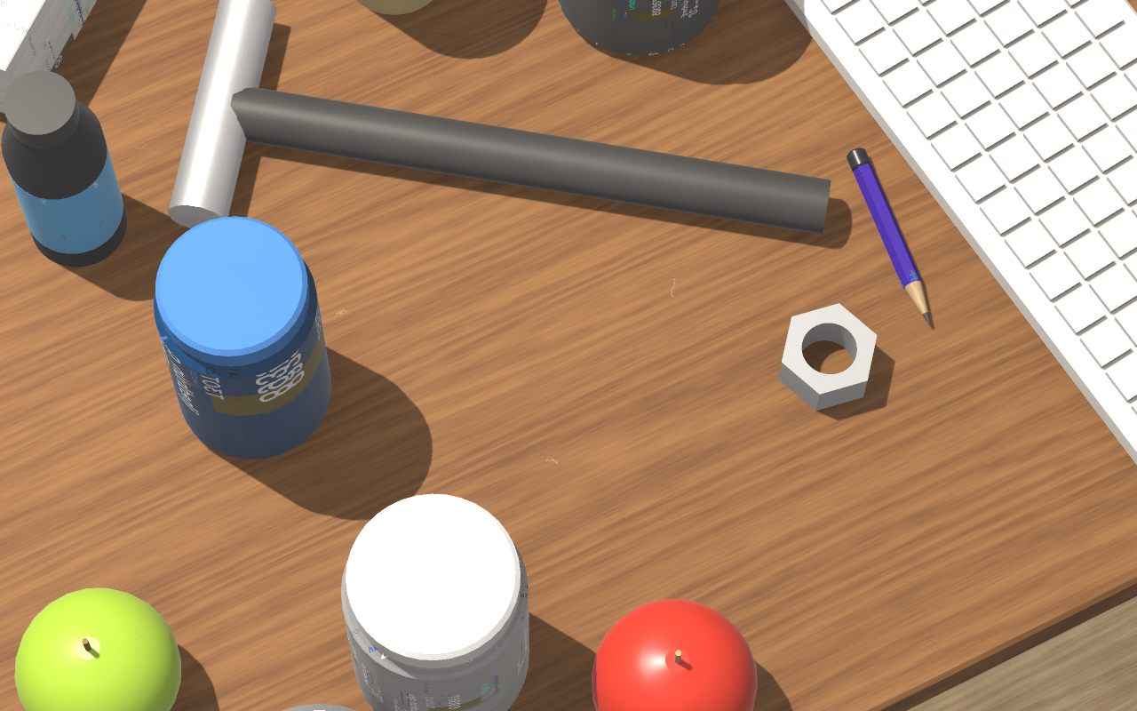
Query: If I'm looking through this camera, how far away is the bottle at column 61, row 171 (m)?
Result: Approximately 1.34m.
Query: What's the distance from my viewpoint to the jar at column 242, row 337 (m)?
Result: Approximately 1.28m.
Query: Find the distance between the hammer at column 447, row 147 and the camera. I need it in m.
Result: Approximately 1.42m.
